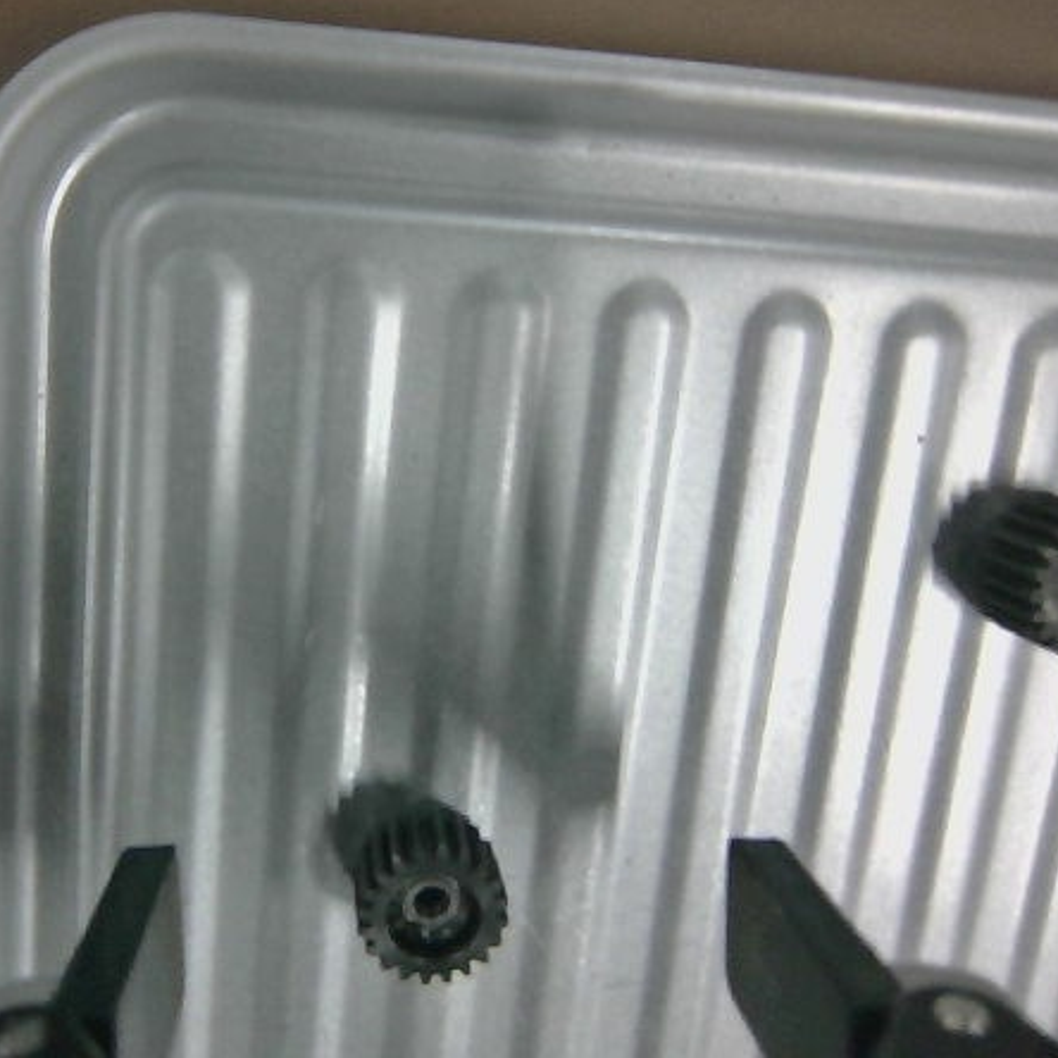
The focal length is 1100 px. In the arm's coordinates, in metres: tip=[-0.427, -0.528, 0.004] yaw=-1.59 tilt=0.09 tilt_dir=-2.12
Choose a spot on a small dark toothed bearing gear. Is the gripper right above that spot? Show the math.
Small dark toothed bearing gear: pixel (1032, 556)
Where the gripper would land: (451, 892)
Offset right in the picture ~ 0.079 m
Offset up in the picture ~ 0.050 m
Picture right, in the arm's axes = (cos(yaw), sin(yaw)) = (cos(-1.59), sin(-1.59)) = (-0.019, -1.000)
Picture up, in the arm's axes = (-sin(yaw), cos(yaw)) = (1.000, -0.019)
Move = offset right * picture right + offset up * picture up = 0.079 * (-0.019, -1.000) + 0.050 * (1.000, -0.019) = (0.048, -0.080) m
Target = tip + move = (-0.427, -0.528) + (0.048, -0.080) = (-0.379, -0.608) m
Length of the move = sqrt(0.048**2 + (-0.080)**2) = 0.093 m
Lined up (within 0.02 m)? 0.093 >= 0.02, so no
